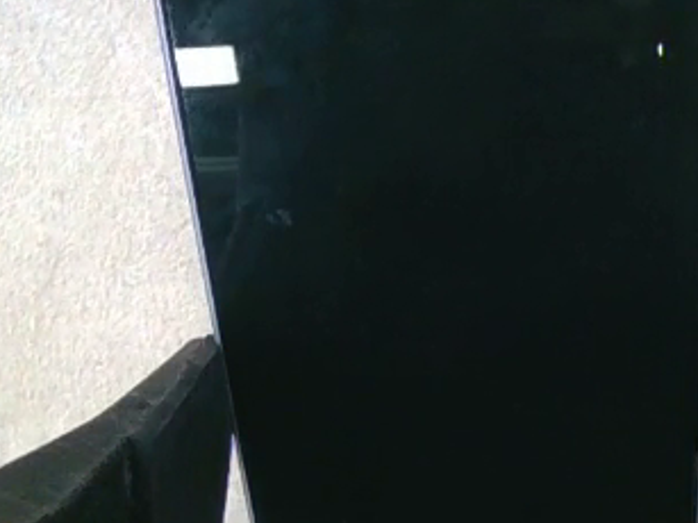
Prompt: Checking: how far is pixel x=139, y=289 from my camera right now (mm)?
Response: About 189 mm.

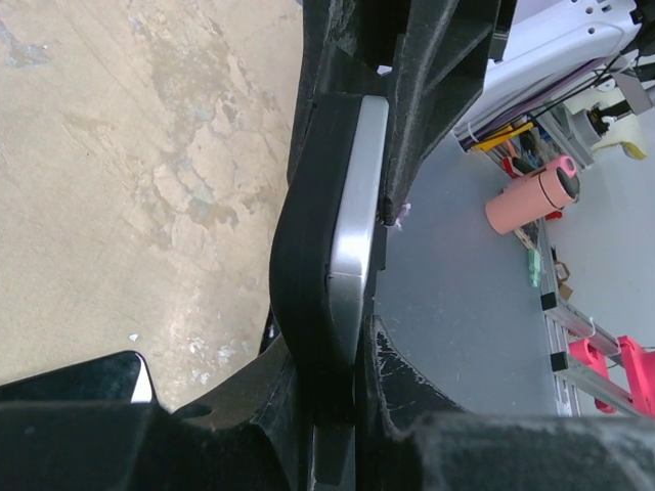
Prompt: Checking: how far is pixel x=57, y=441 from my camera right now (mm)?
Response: About 34 mm.

